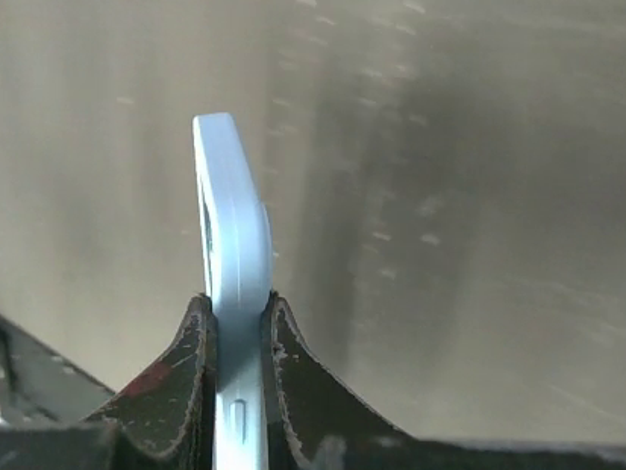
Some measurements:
From the viewpoint of this shot, is the surface at [235, 223] under 0.3 m away? Yes or no?
Yes.
Is the surface at [41, 0] in excess of 0.2 m from the lens? Yes or no?
Yes.
How far is the surface at [235, 223] to the surface at [561, 14]?
0.106 m.
between the surface at [164, 220] and the surface at [255, 200] which is further from camera
The surface at [164, 220].
Of the surface at [561, 14] and the surface at [347, 115], which has the smaller depth?
The surface at [561, 14].
The surface at [6, 290] — depth?
0.453 m.
What's the spatial distance between the surface at [6, 290] and the surface at [164, 220]?
0.238 m.
